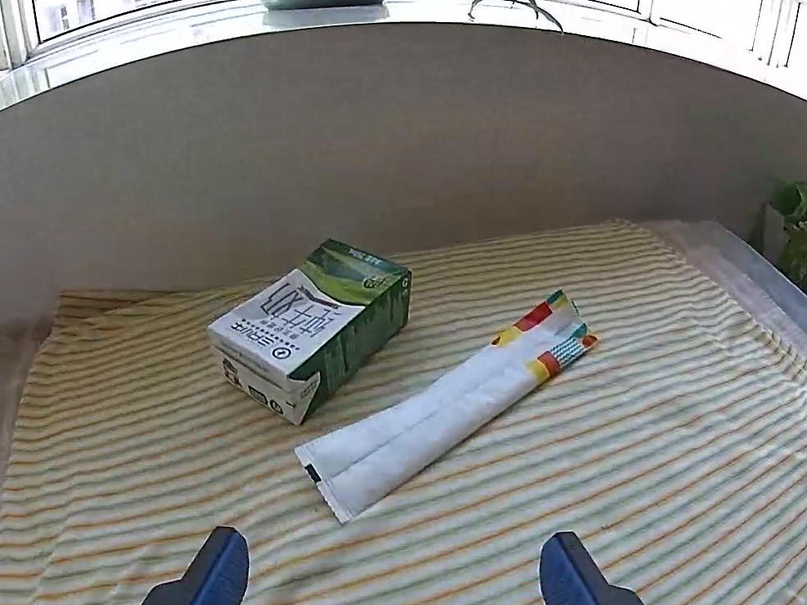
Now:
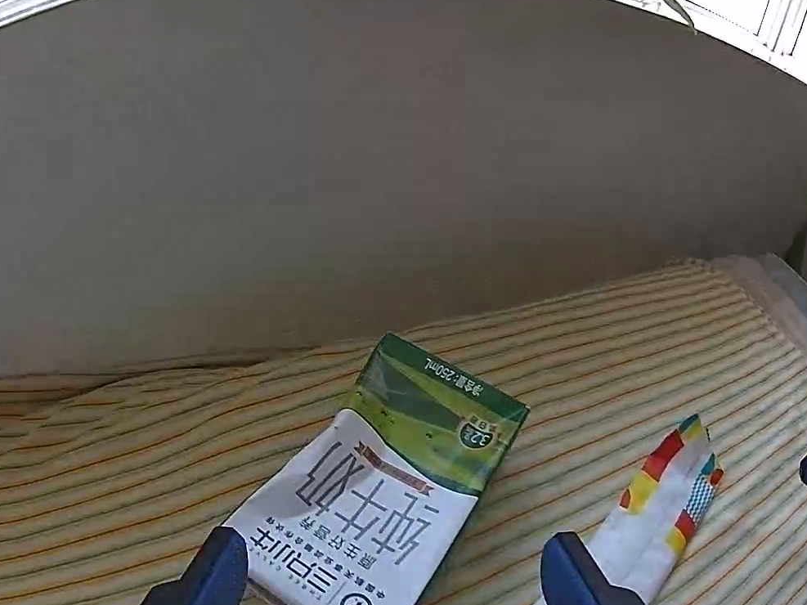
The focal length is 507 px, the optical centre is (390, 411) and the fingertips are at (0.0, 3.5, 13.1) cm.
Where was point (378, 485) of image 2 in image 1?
[309, 307]
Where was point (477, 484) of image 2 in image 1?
[366, 302]
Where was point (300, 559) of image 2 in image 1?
[255, 334]
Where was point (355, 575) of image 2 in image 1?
[285, 341]
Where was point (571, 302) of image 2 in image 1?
[493, 242]
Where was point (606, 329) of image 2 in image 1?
[514, 256]
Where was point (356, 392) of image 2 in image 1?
[304, 263]
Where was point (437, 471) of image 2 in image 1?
[344, 299]
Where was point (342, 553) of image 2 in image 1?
[281, 332]
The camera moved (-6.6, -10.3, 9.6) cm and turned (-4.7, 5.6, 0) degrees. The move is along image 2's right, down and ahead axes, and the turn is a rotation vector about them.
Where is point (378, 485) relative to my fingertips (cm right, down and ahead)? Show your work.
Match in image 1: (309, 307)
Lens distortion: small
With the camera's turn undone = (309, 307) rotated by (4.7, -5.6, 0) degrees = (255, 260)
Disparity in y = 260 − 485 = -225 px
Pixels from centre = 260 − 411 = -151 px
Depth = (focal length × move down − pixels from centre × move ahead) ÷ disparity = (507 × (-10.3) − (-151) × 9.6) ÷ (-225) = (-5222.1 − (-1449.6)) ÷ (-225) = -3772.5 ÷ (-225) = 16.8 cm
Right of the camera = (x − centre x) × depth ÷ focal length = (378 − 390) × 16.8 ÷ 507 = -0.4 cm
Down from the camera = (y − centre y) × depth ÷ focal length = (485 − 411) × 16.8 ÷ 507 = 2.5 cm
From the fingertips = (right, down, depth) − fingertips = (-0.4, 2.5, 16.8) − (0.0, 3.5, 13.1) = (-0.4, -1.0, 3.7) cm
Is that point where the fingertips would close? no
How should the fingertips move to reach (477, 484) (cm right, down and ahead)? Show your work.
Match in image 1: (366, 302)
Lens distortion: small
With the camera's turn undone = (366, 302) rotated by (4.7, -5.6, 0) degrees = (315, 256)
Disparity in y = 256 − 484 = -228 px
Pixels from centre = 256 − 411 = -155 px
Depth = (focal length × move down − pixels from centre × move ahead) ÷ disparity = (507 × (-10.3) − (-155) × 9.6) ÷ (-228) = (-5222.1 − (-1488)) ÷ (-228) = -3734.1 ÷ (-228) = 16.4 cm
Right of the camera = (x − centre x) × depth ÷ focal length = (477 − 390) × 16.4 ÷ 507 = 2.8 cm
Down from the camera = (y − centre y) × depth ÷ focal length = (484 − 411) × 16.4 ÷ 507 = 2.4 cm
From the fingertips = (right, down, depth) − fingertips = (2.8, 2.4, 16.4) − (0.0, 3.5, 13.1) = (2.8, -1.1, 3.3) cm
Is that point where the fingertips would close? no
